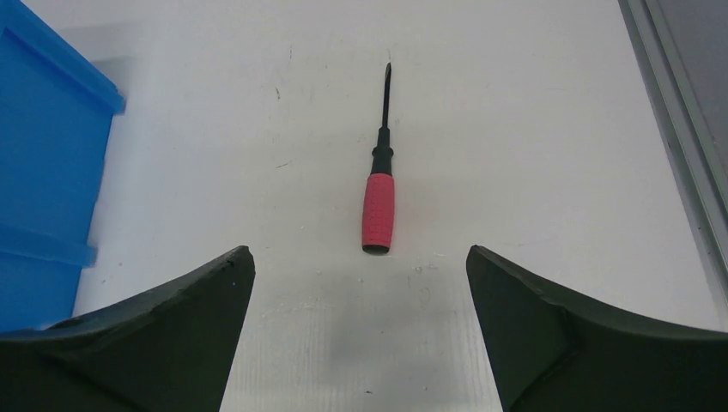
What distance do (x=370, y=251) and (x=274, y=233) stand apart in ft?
0.240

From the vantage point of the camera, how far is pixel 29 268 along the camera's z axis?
0.769 ft

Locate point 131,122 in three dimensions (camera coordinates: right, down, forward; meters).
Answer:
(-0.204, -0.076, 0.322)

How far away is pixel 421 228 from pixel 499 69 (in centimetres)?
14.9

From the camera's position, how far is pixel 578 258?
249mm

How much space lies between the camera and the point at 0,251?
214 millimetres

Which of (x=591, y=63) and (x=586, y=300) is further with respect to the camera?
(x=591, y=63)

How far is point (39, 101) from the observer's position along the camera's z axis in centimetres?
25.1

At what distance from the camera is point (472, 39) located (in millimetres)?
313

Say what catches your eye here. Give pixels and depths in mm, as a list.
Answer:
- metal frame rail [678, 129]: 281 mm
- screwdriver [379, 200]: 255 mm

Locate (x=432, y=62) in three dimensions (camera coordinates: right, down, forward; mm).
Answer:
(57, -123, 310)

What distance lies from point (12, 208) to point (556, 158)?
0.365 meters

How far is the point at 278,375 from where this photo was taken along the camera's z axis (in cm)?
24.5

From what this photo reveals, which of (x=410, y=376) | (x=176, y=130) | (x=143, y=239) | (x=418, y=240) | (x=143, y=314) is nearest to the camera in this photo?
(x=143, y=314)

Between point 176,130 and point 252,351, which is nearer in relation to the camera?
point 252,351

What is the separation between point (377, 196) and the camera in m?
0.256

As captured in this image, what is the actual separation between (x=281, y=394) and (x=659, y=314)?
248 mm

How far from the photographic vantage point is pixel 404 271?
258mm
